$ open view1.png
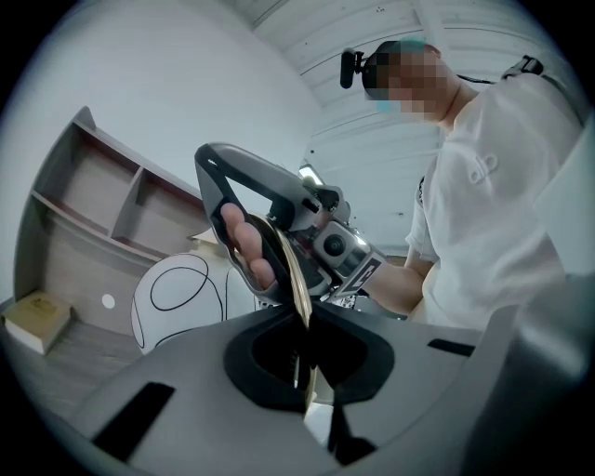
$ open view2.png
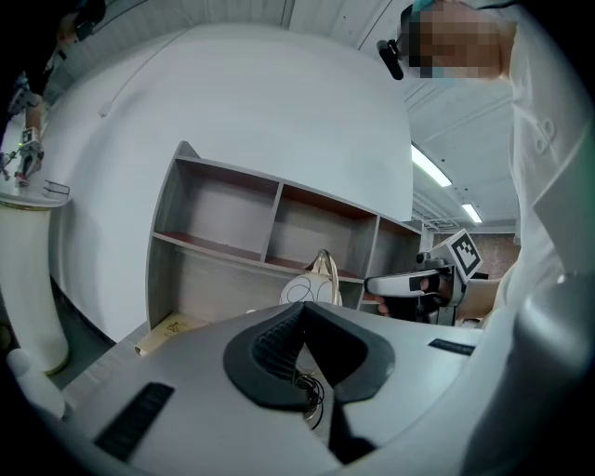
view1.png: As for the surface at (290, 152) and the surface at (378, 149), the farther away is the surface at (378, 149).
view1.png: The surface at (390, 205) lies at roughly 7.7 ft from the camera.
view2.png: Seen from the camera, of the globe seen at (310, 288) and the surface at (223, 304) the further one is the surface at (223, 304).
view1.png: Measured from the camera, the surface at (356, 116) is 4.0 ft away.
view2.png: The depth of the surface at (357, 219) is 1.7 ft.
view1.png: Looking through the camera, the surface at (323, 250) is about 0.4 ft away.
